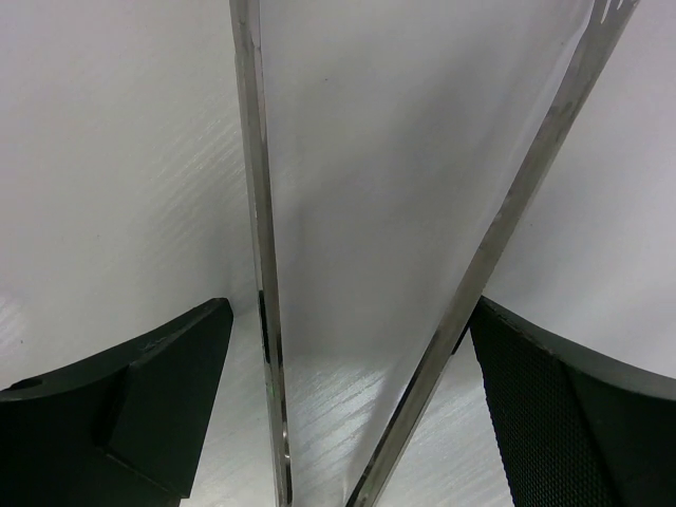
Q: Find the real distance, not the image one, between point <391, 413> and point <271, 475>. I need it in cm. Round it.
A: roughly 5 cm
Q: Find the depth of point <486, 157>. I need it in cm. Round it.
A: roughly 14 cm
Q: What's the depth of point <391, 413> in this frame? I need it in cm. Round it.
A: roughly 16 cm
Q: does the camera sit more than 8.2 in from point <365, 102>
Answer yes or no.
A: no
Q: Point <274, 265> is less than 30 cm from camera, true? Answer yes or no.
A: yes
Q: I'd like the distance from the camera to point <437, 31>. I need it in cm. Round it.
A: roughly 13 cm
